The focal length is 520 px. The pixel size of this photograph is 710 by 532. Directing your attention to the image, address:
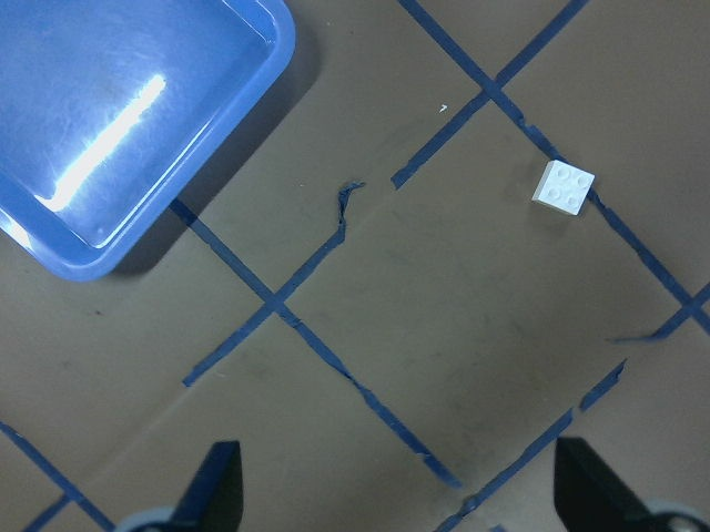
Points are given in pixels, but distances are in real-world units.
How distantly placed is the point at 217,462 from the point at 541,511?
0.386 meters

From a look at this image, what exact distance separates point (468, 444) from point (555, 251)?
0.173 m

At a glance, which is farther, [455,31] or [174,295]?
[174,295]

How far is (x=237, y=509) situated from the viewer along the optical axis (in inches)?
5.57

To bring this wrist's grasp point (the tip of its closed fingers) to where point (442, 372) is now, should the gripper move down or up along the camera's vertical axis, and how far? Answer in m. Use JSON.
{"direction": "down", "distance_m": 0.029}

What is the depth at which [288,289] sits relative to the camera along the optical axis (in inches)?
16.33

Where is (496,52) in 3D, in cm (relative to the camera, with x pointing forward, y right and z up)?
(39.3, 10.6, 16.3)

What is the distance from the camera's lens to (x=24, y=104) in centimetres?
40.3

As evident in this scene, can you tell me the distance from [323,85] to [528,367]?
276mm

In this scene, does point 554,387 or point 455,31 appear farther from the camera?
point 554,387

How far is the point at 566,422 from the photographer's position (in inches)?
16.61

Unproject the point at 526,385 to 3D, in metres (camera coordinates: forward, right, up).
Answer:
(0.419, 0.137, -0.097)

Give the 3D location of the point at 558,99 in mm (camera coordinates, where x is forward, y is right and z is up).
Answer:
(396, 154, 128)

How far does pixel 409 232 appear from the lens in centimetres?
40.8

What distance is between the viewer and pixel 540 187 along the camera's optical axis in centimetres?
38.8

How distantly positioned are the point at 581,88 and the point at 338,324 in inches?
10.34

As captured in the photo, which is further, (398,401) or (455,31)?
(398,401)

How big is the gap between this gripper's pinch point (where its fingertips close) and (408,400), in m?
0.269

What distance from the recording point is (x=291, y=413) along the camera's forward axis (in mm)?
425

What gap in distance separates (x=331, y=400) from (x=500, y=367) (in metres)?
0.141

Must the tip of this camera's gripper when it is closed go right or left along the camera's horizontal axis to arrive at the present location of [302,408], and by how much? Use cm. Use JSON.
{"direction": "left", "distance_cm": 5.7}

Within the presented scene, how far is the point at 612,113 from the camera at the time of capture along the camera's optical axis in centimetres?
39.6

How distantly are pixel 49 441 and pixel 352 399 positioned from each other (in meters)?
0.258

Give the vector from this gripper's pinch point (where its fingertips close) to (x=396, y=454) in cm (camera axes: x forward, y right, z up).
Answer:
(26.7, 2.1, -9.9)

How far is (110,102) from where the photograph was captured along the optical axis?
0.401 metres
